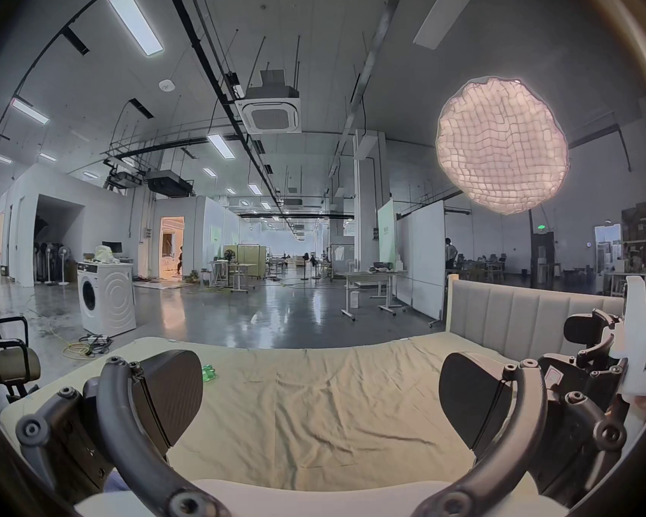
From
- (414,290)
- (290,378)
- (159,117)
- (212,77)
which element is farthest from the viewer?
(159,117)

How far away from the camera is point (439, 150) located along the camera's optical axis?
1154 millimetres

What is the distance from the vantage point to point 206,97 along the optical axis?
13.347ft

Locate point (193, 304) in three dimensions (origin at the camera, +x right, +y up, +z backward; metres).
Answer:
(-2.654, -0.967, -3.875)

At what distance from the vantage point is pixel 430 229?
308.6 cm

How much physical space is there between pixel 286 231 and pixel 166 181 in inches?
177.33

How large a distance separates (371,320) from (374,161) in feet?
17.461

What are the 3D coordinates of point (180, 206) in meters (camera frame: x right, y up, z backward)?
(-5.007, 1.788, -6.366)

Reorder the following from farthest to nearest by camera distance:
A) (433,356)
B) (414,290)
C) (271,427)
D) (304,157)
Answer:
1. (304,157)
2. (414,290)
3. (433,356)
4. (271,427)

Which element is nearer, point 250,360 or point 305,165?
point 250,360

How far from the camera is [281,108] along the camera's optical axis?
279.0cm

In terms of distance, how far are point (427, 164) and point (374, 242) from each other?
431.9 cm

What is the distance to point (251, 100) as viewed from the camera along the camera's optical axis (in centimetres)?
255.1

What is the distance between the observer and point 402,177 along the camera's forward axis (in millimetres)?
7580

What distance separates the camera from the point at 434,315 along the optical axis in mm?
2935

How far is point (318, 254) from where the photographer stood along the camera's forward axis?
7.589 metres

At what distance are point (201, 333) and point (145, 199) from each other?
6.474 meters

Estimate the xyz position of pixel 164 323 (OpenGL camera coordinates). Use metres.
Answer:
(-2.339, -0.991, -2.542)

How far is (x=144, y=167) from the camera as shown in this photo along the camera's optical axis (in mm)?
5399

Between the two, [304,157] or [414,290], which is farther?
[304,157]

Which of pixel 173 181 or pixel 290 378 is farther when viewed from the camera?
pixel 173 181

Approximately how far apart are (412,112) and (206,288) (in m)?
7.934

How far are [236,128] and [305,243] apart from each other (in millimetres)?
4538
